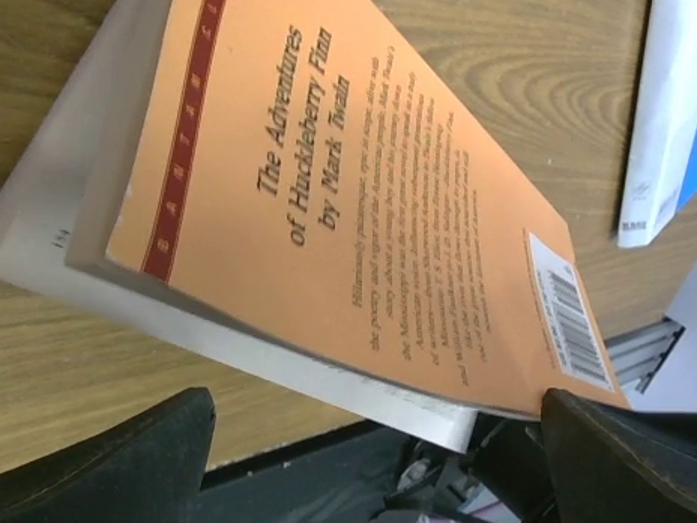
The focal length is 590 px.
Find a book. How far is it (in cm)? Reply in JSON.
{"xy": [251, 181], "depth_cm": 11.1}
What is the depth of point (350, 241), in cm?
13.0
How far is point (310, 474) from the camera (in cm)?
32.9
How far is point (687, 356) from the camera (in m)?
0.657
